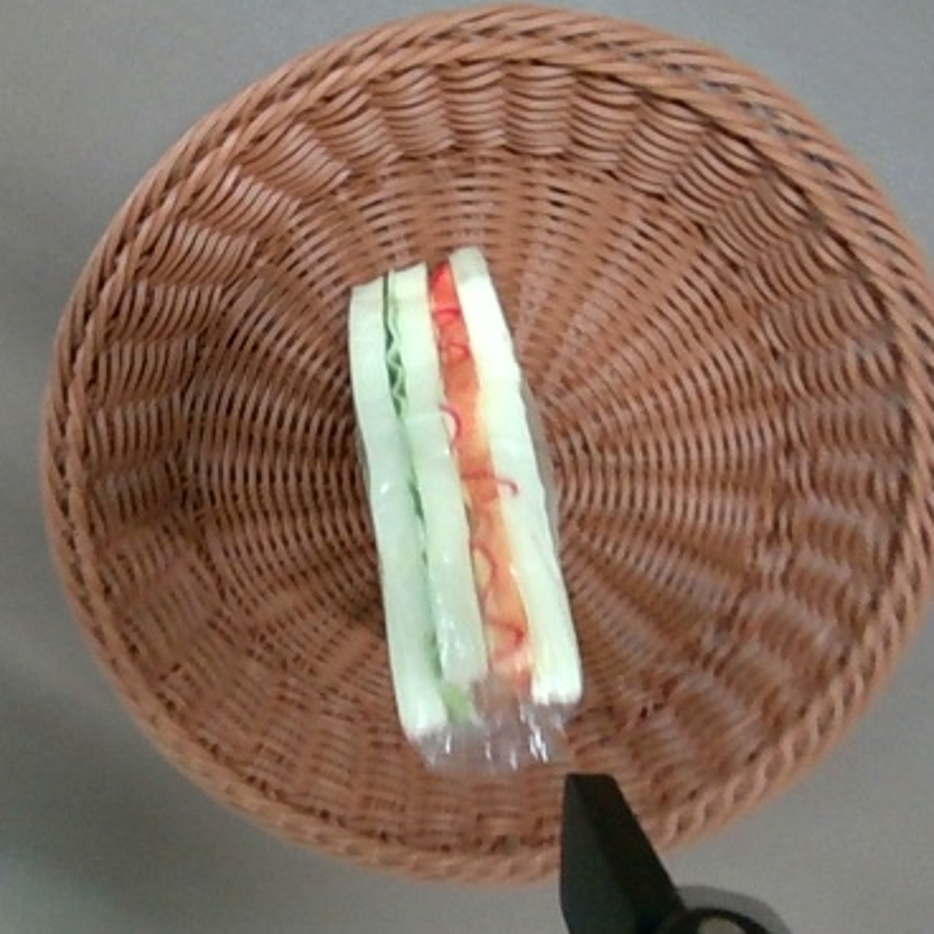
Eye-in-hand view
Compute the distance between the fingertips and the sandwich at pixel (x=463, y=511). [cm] 13
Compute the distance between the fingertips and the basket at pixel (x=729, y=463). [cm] 24
